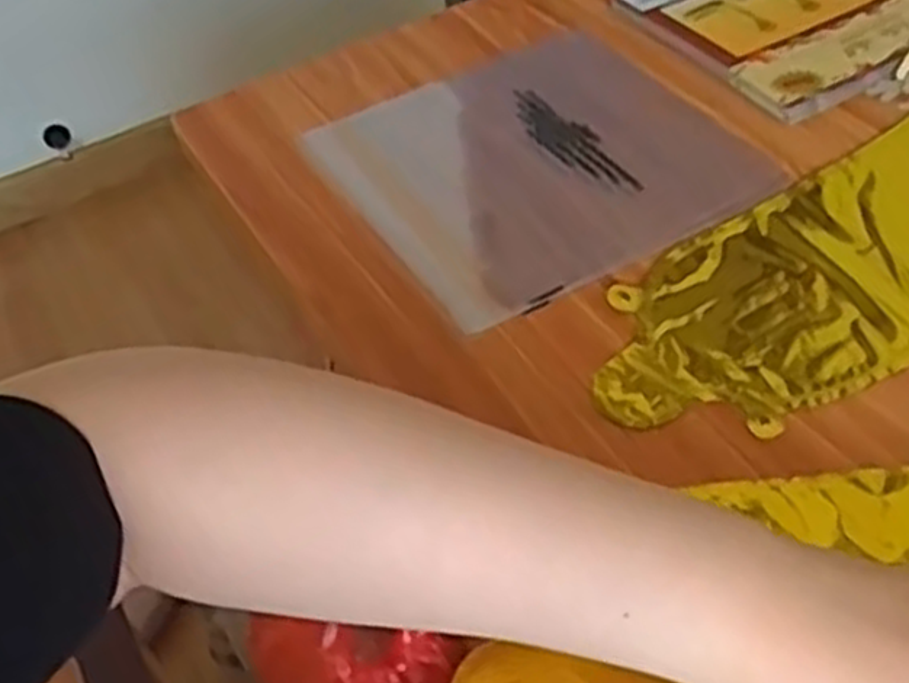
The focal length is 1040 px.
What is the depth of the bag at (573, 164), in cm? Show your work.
Opposite edges: (303, 139), (784, 179)
True span: about 26.5 cm
Span in the image = sqrt((784 - 303)^2 + (179 - 139)^2) = 483 px
Distance = focal length * true span / span in the image = 1040 * 26.5 / 483 = 57.1 cm
